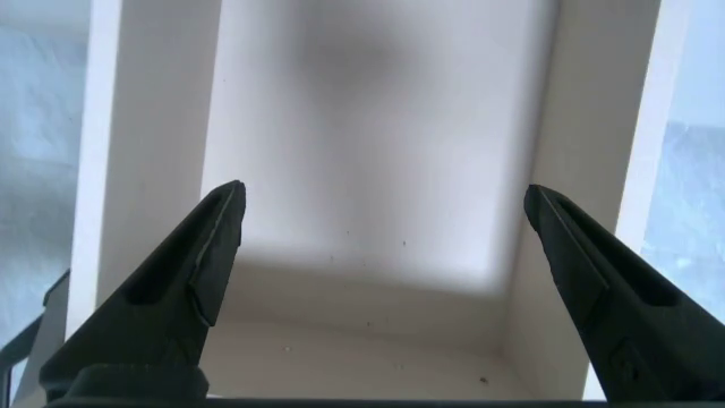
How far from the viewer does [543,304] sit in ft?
0.96

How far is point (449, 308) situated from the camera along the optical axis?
1.205 feet

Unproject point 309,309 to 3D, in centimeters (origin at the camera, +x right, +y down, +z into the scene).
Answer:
(-5.0, 10.5, 36.5)

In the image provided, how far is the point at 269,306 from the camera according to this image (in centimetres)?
35.8

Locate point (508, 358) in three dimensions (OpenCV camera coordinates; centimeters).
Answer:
(13.7, 14.4, 34.4)

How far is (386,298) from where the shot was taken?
37.0 centimetres

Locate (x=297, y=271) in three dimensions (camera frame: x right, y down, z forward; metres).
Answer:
(-0.061, 0.065, 0.355)

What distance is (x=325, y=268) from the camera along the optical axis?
0.36m

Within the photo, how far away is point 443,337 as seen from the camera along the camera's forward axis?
37.2 cm

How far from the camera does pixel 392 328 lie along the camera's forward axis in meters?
0.37

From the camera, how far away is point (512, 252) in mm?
351

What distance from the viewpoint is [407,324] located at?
1.228 ft
